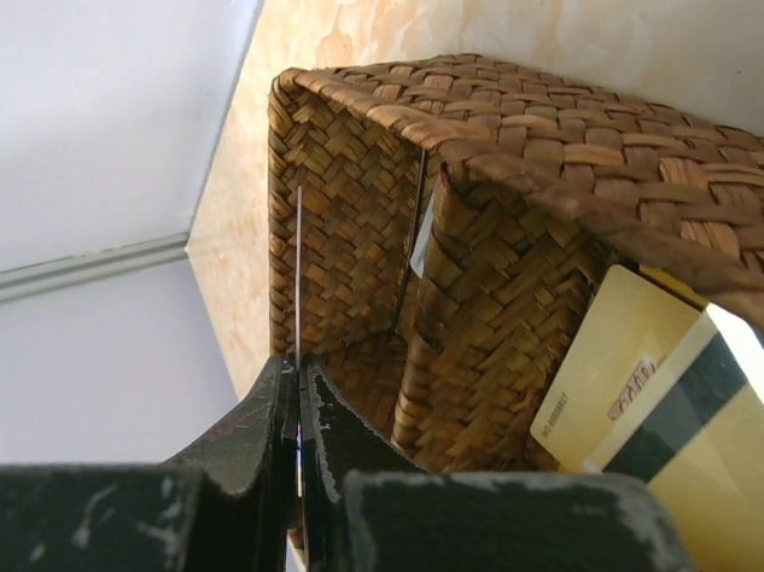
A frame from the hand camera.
does moving the basket at (x=579, y=176) to the gold card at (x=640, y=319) mean bringing it closer to the camera or farther from the camera?
Answer: Farther
Quick one: in the image, is the basket at (x=579, y=176) down or up from the gold card?
Answer: Up
Which horizontal direction, as seen in the wrist camera image, should the basket at (x=579, y=176) be moved so it's aligned with the gripper?
Answer: Left
Right or left — which way should the gripper go to back away from the gold card?
Answer: Left
